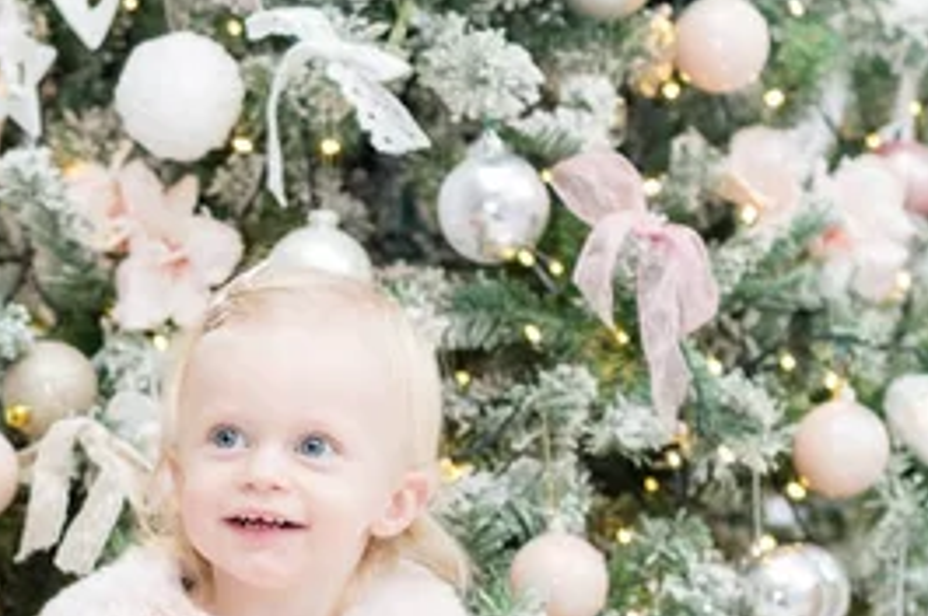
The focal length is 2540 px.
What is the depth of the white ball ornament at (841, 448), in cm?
173.7
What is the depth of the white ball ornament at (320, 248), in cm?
161.6
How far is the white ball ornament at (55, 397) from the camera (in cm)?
171.3
